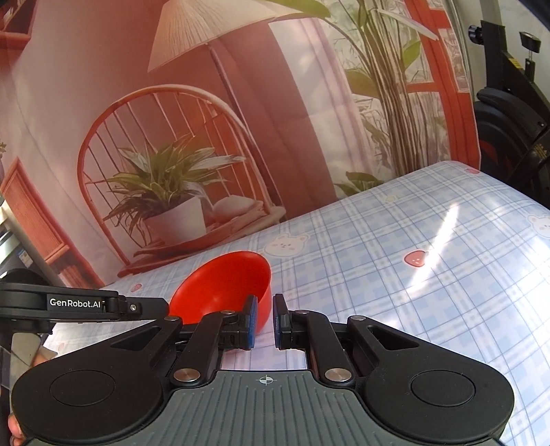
How far back from the lens is the surface at 313,166?
A: 24 cm
B: 47 cm
=> B: 47 cm
Is the surface at 319,331 more distant from the camera than 5 cm?
A: No
B: Yes
=> B: Yes
Measure how far the surface at 432,202 and the surface at 313,166 are from each other.
A: 25 cm
B: 48 cm
=> A: 25 cm
What's the camera's distance to the surface at 113,235?
A: 104 cm
B: 54 cm
C: 200 cm
=> B: 54 cm
how far away is the surface at 146,428 from the camera in this shot
A rough figure will do.
=> 4 cm
